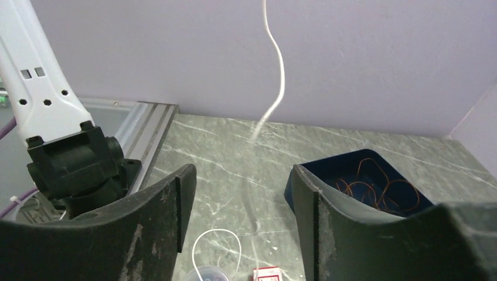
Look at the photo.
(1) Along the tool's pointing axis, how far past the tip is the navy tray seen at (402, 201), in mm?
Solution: 114 millimeters.
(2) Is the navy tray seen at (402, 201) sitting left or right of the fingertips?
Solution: Right.
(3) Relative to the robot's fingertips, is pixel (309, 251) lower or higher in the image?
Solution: Lower.
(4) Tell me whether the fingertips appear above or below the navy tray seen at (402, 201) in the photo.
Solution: Above.
